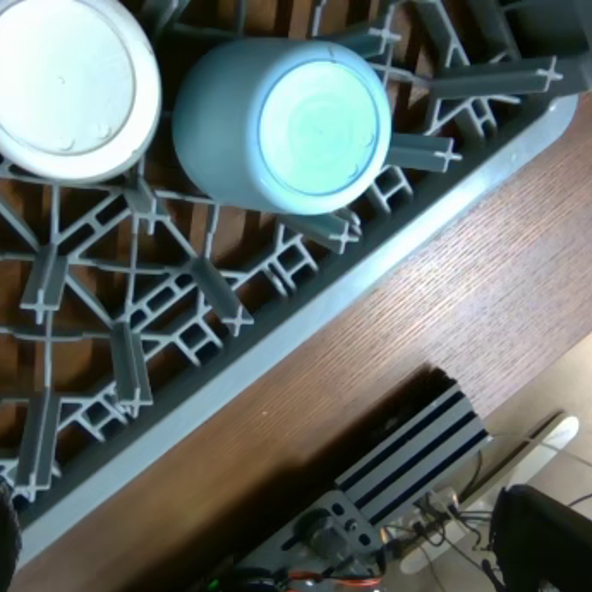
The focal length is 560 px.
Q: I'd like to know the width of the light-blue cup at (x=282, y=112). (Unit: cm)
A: 5.7
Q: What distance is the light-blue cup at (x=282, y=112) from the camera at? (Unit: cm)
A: 18.4
